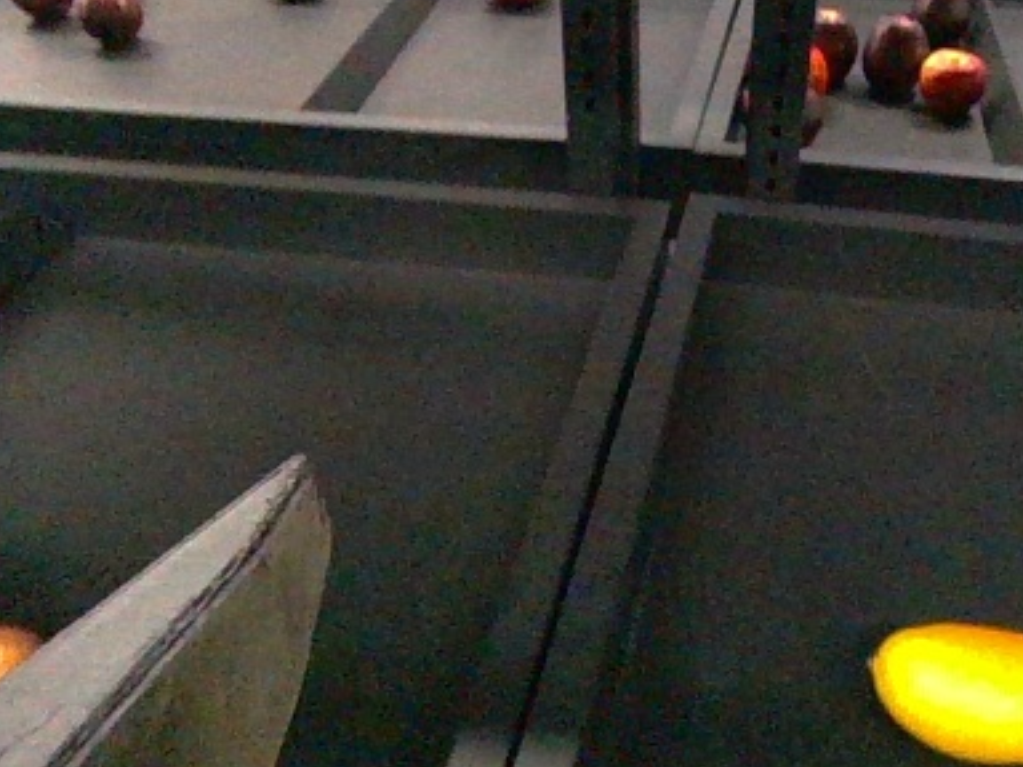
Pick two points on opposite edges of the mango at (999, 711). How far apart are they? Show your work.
True size ≈ 6.4 cm
Edge pixels: (996, 764), (1004, 628)
Apparent size = √((1004 - 996)² + (764 - 628)²) = 136 px
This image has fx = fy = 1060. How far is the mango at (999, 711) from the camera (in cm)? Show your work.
Distance from the camera = focal length · true size / apparent size = 1060 · 6.4 / 136 = 49.9 cm
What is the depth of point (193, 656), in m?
0.076
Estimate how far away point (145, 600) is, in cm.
8.1
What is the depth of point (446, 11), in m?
1.454
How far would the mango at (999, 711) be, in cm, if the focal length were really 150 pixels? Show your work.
Distance from the camera = focal length · true size / apparent size = 150 · 6.4 / 136 = 7.1 cm
